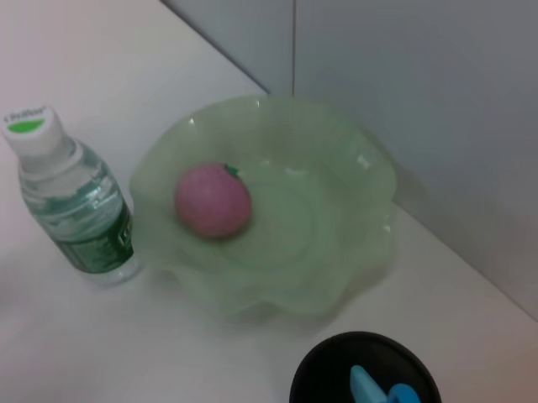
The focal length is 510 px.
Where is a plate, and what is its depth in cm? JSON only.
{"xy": [336, 211], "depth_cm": 46.0}
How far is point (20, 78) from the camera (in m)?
0.569
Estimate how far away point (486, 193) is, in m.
0.373
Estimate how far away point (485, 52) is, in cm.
30.4
